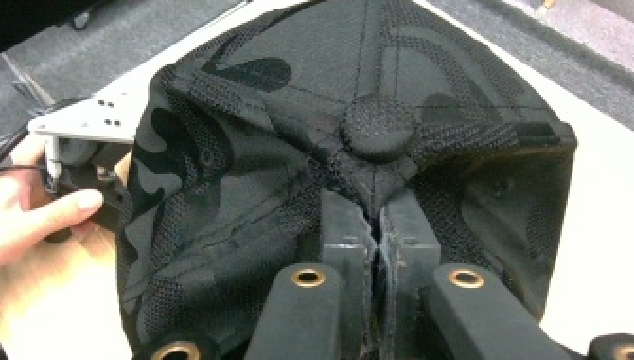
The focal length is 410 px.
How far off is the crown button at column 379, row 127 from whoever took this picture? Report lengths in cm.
approximately 10.4 centimetres

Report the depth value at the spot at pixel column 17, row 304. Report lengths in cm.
approximately 38.2 centimetres

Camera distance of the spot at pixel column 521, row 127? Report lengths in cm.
approximately 11.4 centimetres

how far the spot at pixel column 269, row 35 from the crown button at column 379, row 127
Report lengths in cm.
approximately 6.6 centimetres

